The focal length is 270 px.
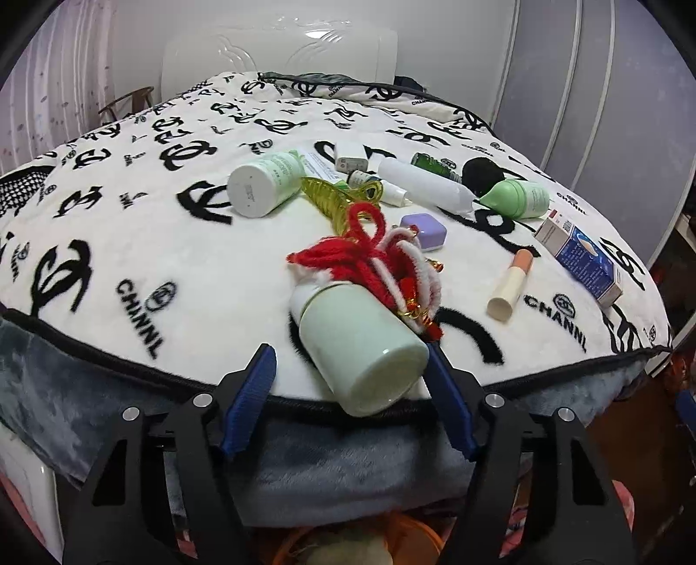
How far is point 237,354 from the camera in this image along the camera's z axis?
119mm

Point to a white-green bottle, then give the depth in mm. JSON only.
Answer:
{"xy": [265, 180], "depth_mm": 187}

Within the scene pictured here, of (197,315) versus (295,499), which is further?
(197,315)

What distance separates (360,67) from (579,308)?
2049 mm

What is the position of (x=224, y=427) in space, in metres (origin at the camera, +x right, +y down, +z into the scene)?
(-0.037, 0.043, 0.065)

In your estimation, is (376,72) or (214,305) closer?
(214,305)

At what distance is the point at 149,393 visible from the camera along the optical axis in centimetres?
9.4

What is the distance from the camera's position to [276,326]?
5.27 inches

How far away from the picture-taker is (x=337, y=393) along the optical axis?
0.310 feet

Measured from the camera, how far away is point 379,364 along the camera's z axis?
0.089m

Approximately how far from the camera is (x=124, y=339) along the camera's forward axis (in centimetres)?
10.9

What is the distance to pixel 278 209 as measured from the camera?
214 millimetres

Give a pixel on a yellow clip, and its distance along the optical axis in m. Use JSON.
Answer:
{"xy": [335, 198], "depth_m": 0.205}

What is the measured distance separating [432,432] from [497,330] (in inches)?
2.95

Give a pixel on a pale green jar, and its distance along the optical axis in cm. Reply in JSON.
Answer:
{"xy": [360, 343], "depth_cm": 9.5}

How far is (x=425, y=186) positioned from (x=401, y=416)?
0.215m

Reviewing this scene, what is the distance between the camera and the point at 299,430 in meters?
0.104

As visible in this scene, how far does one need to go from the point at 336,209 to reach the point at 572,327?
0.210 metres

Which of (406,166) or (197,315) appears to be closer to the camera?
(197,315)

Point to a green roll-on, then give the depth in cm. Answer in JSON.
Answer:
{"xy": [517, 198], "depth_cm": 24.0}

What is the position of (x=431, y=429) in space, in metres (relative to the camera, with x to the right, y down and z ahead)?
(0.040, 0.072, 0.112)

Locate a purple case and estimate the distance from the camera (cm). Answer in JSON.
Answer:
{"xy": [424, 232], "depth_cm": 19.3}
